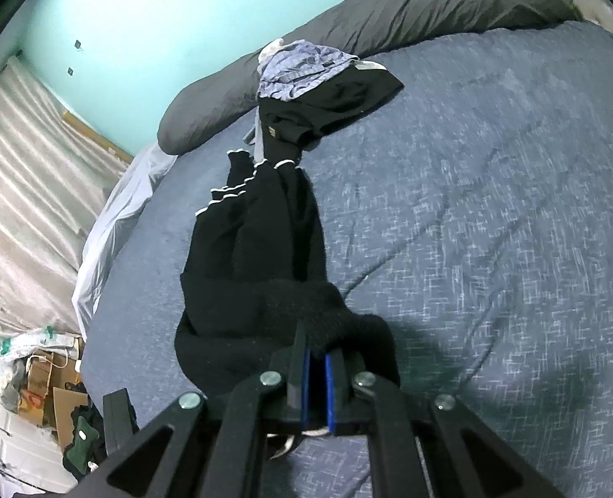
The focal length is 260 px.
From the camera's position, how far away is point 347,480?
156 mm

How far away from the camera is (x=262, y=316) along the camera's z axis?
0.765ft

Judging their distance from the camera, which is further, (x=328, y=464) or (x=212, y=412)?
(x=328, y=464)

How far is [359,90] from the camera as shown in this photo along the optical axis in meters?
0.464

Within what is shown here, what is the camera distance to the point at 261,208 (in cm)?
39.0

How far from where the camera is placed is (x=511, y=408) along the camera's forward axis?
0.126 meters

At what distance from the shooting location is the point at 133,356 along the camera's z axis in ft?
1.556

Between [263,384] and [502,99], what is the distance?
1.578 feet

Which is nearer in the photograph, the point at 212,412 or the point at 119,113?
the point at 212,412

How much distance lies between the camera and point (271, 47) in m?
0.662

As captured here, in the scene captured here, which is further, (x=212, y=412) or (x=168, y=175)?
(x=168, y=175)

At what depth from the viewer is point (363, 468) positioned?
0.158 meters

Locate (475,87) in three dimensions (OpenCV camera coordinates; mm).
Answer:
(295, -293, 321)

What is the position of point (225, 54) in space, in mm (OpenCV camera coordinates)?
(-392, -932, 938)

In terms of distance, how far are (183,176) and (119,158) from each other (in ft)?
4.435

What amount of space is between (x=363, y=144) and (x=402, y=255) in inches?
9.16

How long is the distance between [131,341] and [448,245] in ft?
2.247

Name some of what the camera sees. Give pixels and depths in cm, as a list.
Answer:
- black garment (249, 242): 34.1 cm
